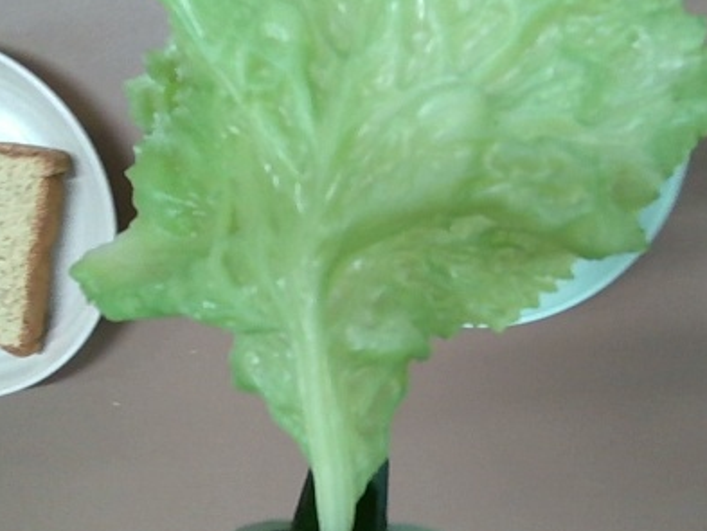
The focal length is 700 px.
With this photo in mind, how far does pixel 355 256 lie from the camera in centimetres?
12.4

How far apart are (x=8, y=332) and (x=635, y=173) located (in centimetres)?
36.8

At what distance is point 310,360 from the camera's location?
0.125 meters

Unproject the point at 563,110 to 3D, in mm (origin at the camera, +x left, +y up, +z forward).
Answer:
(-35, 26, 114)

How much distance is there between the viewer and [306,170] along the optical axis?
118 mm

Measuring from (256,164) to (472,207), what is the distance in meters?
0.038

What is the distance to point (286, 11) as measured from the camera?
114 millimetres

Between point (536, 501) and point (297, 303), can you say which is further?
point (536, 501)

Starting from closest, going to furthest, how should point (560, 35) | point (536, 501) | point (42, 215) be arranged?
1. point (560, 35)
2. point (42, 215)
3. point (536, 501)

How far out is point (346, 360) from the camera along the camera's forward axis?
12.8cm

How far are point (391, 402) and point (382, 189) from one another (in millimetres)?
43

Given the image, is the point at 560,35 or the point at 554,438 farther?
the point at 554,438

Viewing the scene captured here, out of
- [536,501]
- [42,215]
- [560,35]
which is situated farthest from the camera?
[536,501]

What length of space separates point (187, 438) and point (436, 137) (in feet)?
1.147

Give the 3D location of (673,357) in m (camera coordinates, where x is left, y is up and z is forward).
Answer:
(-0.177, -0.051, 0.374)

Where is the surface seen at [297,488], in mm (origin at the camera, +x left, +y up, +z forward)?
(32, -133, 422)

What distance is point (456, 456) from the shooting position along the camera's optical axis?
404 millimetres

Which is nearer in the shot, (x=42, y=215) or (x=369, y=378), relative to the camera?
(x=369, y=378)

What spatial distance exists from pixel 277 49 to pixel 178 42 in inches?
0.70

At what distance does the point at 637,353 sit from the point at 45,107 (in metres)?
0.340

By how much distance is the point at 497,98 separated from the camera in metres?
0.114

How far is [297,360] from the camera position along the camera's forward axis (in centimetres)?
12.6

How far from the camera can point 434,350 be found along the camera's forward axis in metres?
0.391
